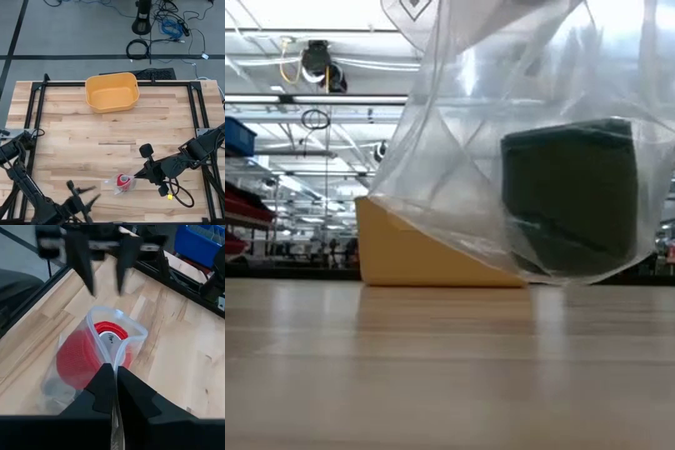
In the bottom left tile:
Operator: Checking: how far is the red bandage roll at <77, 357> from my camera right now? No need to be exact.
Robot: 16 cm
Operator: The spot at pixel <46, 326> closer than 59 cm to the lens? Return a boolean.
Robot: True
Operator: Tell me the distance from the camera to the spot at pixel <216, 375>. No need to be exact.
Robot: 47 cm
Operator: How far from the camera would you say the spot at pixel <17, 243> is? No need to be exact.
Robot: 175 cm
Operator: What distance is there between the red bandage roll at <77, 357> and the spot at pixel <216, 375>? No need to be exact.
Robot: 42 cm
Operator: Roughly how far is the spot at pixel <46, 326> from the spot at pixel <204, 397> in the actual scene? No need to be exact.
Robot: 35 cm
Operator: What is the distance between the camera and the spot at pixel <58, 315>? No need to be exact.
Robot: 41 cm
